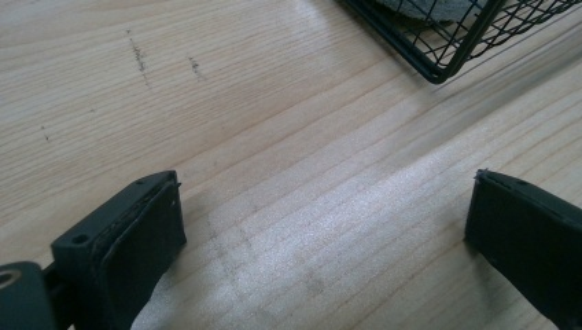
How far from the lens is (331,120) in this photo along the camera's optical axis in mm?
118

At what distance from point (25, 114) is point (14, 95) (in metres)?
0.01

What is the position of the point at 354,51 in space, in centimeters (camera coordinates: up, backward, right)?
(5.2, -13.5, 2.9)

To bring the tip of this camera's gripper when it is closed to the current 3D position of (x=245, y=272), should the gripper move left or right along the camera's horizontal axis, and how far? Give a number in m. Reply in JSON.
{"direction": "left", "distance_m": 0.024}

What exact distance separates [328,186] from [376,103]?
0.04 m

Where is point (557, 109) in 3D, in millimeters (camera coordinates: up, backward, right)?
(23, -119, 107)

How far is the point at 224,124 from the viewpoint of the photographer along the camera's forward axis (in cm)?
11.9

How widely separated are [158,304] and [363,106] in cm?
10.1

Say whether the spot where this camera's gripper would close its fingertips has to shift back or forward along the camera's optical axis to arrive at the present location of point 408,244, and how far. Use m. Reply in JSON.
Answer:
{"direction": "back", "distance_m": 0.017}

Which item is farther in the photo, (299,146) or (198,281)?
(299,146)

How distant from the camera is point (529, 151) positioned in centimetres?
11.1

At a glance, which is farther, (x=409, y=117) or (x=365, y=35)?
(x=365, y=35)

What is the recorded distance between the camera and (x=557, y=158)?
0.11m

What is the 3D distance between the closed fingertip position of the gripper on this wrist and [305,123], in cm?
2.5

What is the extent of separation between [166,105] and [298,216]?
72 millimetres

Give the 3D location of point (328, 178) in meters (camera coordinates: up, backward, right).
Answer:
(-0.005, -0.107, 0.013)

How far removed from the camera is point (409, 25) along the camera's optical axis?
13.9 cm

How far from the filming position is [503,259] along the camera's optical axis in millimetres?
76

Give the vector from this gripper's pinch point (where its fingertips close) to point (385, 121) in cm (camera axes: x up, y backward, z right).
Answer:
(2.5, -0.4, 2.8)

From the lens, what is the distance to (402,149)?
112mm

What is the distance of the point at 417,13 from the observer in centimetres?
13.2

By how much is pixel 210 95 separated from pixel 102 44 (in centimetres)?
6.4

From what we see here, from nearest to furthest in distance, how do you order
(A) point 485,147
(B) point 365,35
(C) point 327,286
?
(C) point 327,286 < (A) point 485,147 < (B) point 365,35

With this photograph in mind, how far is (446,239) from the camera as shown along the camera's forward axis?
0.10 m

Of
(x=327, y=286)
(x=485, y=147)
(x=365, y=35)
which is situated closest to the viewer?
(x=327, y=286)

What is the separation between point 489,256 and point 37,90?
0.588ft

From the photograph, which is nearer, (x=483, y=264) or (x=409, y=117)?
(x=483, y=264)
